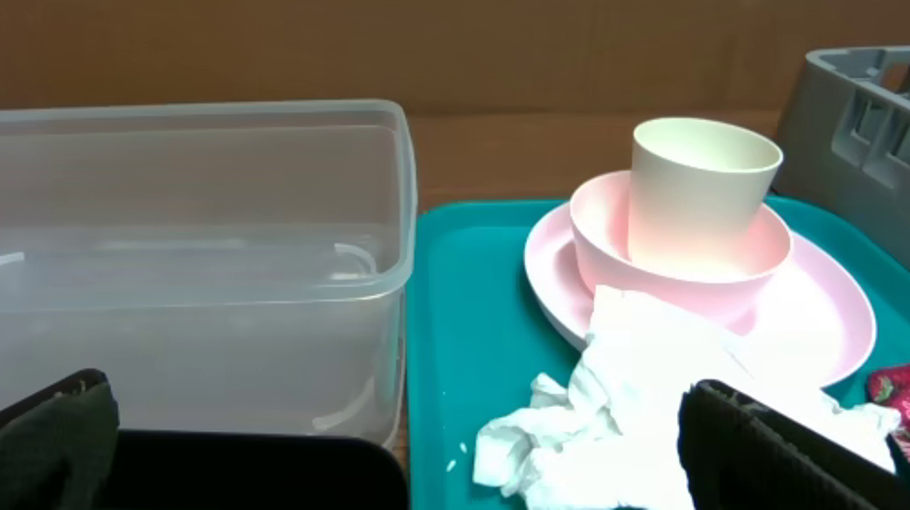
Wrist camera up/down from the tool axis toward the napkin @ [638, 409]	Down.
side shift to align with the napkin @ [638, 409]	Right: 0.10 metres.
the napkin @ [638, 409] offset from fingertips along pointing direction	0.11 metres.
the cup @ [705, 193] L-R distance from jaws	Right: 0.16 metres.
the tray @ [474, 340] lateral offset from the jaws	Right: 0.04 metres.
camera-to-tray @ [474, 340] distance	0.33 metres.
